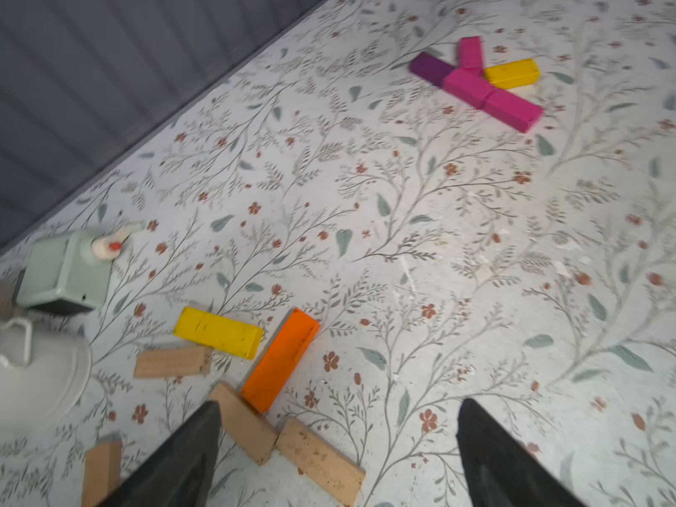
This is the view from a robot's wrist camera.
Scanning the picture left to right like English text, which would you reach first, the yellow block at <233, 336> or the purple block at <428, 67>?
the yellow block
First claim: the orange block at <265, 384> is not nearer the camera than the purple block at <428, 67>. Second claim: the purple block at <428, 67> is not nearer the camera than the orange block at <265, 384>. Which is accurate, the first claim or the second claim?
the second claim
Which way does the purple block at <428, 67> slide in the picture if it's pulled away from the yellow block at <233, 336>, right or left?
right
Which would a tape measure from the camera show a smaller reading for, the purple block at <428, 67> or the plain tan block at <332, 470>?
the plain tan block
